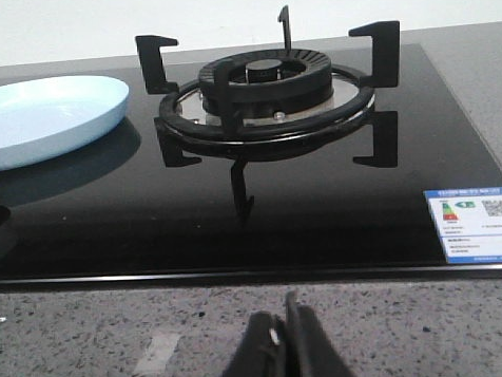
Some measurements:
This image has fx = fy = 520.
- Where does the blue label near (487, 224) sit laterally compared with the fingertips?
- Right: 9.7 cm.
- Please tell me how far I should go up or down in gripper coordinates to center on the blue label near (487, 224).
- Down: 2.3 cm.
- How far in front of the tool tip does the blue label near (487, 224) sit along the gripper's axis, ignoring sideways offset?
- Roughly 13.2 cm.
